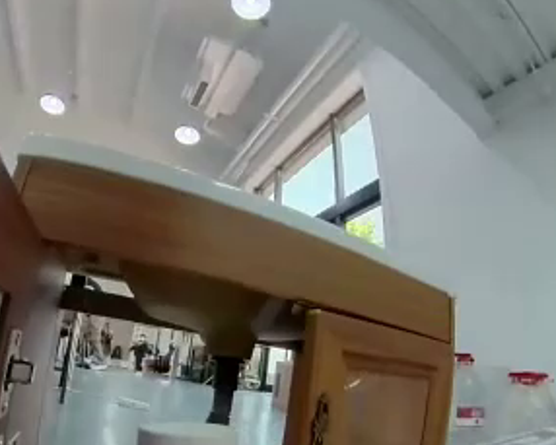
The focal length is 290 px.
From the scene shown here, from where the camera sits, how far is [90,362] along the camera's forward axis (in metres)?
3.066

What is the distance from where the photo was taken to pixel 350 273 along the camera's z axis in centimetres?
31.6

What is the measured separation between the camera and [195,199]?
0.251m

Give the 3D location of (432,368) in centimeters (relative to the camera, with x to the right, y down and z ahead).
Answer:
(20.6, 16.6, 34.5)

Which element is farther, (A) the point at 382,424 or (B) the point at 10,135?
(B) the point at 10,135

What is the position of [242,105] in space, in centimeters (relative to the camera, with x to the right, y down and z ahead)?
(-59.3, -223.3, 582.2)

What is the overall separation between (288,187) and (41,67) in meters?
5.347

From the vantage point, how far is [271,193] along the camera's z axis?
638.0 centimetres

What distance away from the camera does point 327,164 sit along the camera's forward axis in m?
5.023

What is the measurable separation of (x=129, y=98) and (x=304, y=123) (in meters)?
3.458

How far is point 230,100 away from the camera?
564.5cm

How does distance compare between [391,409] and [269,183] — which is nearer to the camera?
[391,409]

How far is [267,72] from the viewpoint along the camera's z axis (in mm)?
5237

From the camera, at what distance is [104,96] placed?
18.197 feet

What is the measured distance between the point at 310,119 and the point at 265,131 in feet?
2.949

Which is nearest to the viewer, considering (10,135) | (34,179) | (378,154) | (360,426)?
(34,179)

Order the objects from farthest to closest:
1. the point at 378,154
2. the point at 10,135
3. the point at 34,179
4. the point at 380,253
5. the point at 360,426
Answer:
the point at 10,135
the point at 378,154
the point at 380,253
the point at 360,426
the point at 34,179

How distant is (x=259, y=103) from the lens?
5796mm

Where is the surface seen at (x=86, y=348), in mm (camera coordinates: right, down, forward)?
(-2513, 1585, 3075)

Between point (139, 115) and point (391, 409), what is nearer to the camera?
point (391, 409)

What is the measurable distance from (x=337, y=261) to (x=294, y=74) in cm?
559.7

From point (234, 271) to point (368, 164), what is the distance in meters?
4.268

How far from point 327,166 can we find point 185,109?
3110mm
